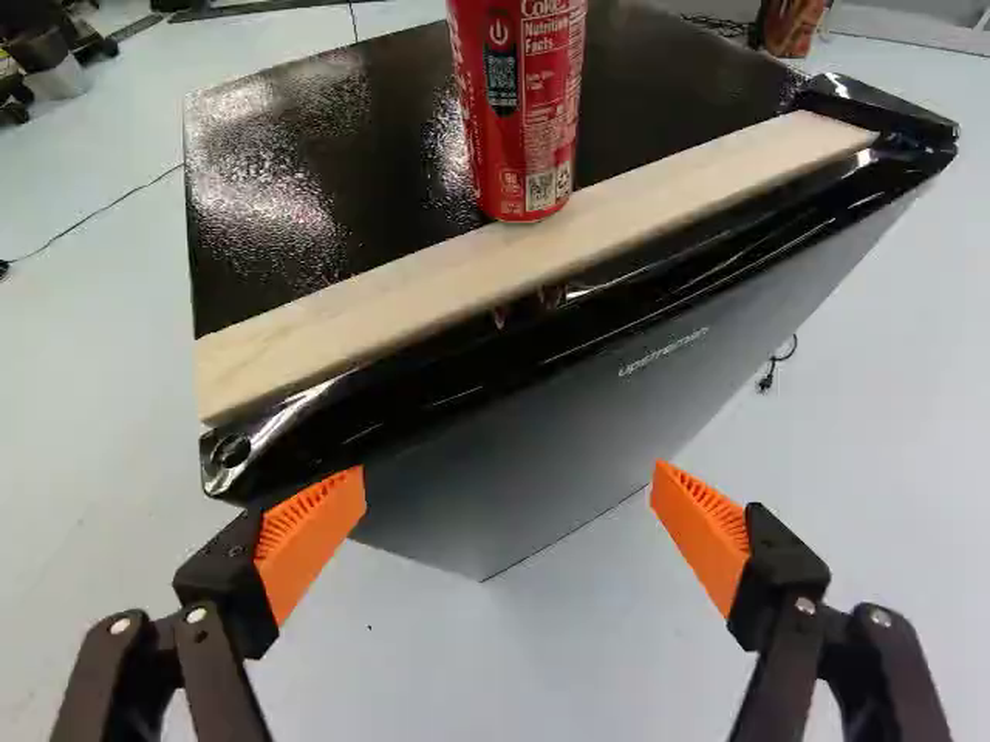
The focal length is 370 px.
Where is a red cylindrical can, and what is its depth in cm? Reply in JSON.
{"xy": [518, 108], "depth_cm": 15.9}
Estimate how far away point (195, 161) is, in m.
0.277
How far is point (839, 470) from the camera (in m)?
0.933
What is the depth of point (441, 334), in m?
0.186
